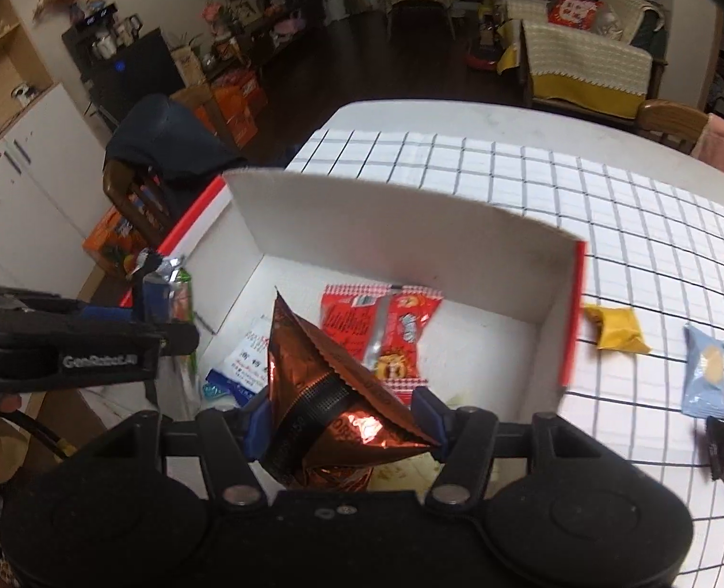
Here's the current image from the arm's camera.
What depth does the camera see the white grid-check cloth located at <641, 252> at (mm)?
285 mm
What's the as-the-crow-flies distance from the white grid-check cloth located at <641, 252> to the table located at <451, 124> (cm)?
29.7 cm
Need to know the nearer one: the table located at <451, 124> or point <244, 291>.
Point <244, 291>
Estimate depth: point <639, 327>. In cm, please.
22.6 cm
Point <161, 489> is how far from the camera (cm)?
4.9 cm
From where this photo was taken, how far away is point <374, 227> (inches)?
10.3 in
